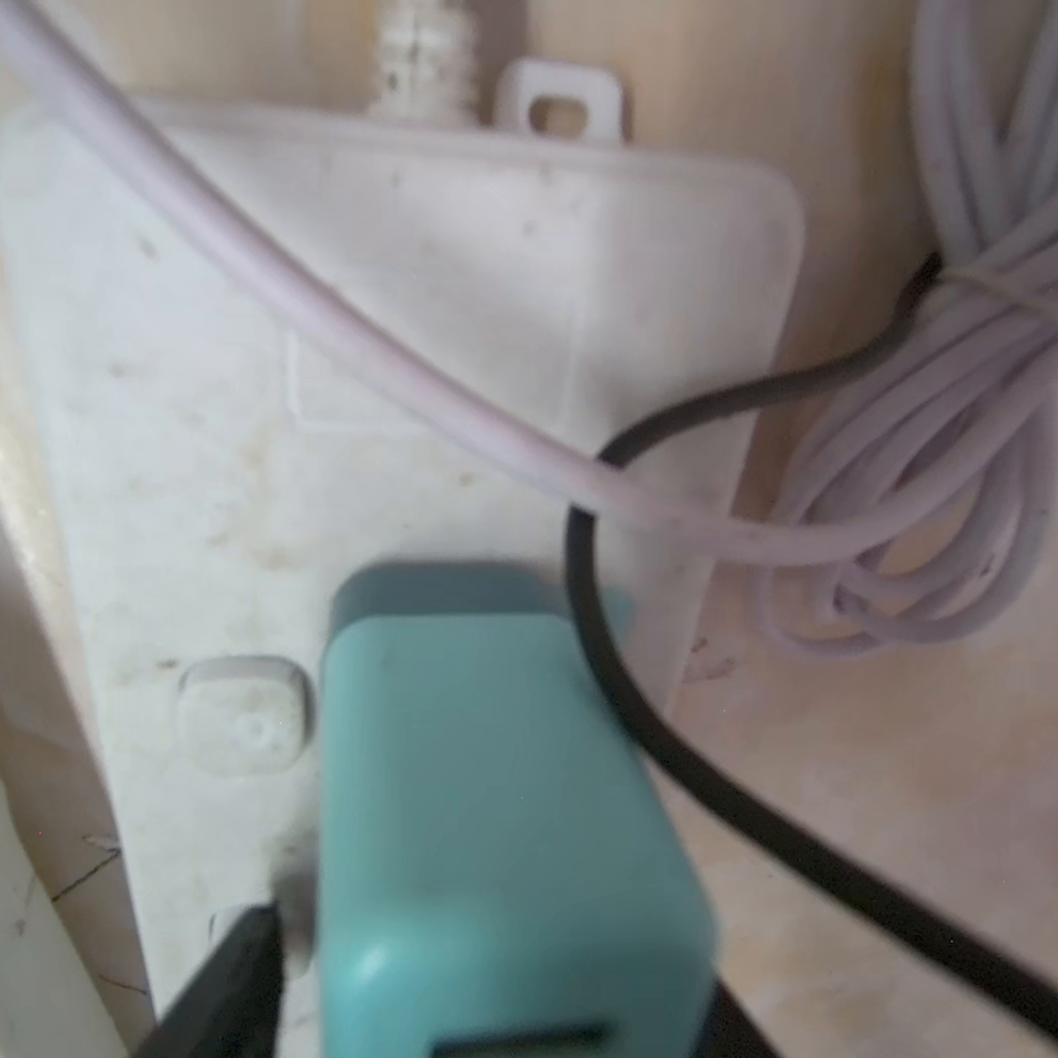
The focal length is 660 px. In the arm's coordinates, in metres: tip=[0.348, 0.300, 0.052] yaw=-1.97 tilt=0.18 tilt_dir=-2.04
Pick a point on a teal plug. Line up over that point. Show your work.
Teal plug: pixel (491, 816)
Where the gripper would land: (404, 739)
Gap right in the picture ≈ -0.002 m
Gap up in the picture ≈ 0.053 m (measured in the arm's xy plane; from this camera angle, the point appears below the landing spot)
Picture right, in the arm's axes = (cos(yaw), sin(yaw)) = (cos(-1.97), sin(-1.97)) = (-0.389, -0.921)
Picture up, in the arm's axes = (-sin(yaw), cos(yaw)) = (0.921, -0.389)
Move = gap right × picture right + gap up × picture up = -0.002 × (-0.389, -0.921) + 0.053 × (0.921, -0.389) = (0.050, -0.019) m
Target = tip + move = (0.348, 0.300) + (0.050, -0.019) = (0.398, 0.281) m
Length of the move = √(0.050² + (-0.019)²) = 0.053 m
Already lined up (within 0.02 m)? 0.053 ≥ 0.02, so no
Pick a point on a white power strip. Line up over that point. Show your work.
White power strip: pixel (427, 247)
Where the gripper would land: (404, 739)
Gap right in the picture ≈ 0.000 m
Gap up in the picture ≈ 0.084 m
Picture right, in the arm's axes = (cos(yaw), sin(yaw)) = (cos(-1.97), sin(-1.97)) = (-0.389, -0.921)
Picture up, in the arm's axes = (-sin(yaw), cos(yaw)) = (0.921, -0.389)
Move = gap right × picture right + gap up × picture up = 0.000 × (-0.389, -0.921) + 0.084 × (0.921, -0.389) = (0.077, -0.033) m
Target = tip + move = (0.348, 0.300) + (0.077, -0.033) = (0.425, 0.267) m
Length of the move = √(0.077² + (-0.033)²) = 0.084 m
Already lined up (within 0.02 m)? 0.084 ≥ 0.02, so no
